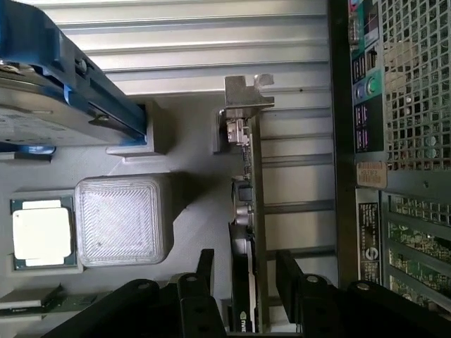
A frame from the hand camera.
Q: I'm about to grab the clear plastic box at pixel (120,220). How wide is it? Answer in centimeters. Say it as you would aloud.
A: three centimetres
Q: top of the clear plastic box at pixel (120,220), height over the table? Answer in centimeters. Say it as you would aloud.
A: fourteen centimetres
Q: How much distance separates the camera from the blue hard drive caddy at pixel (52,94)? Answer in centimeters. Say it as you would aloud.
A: ten centimetres
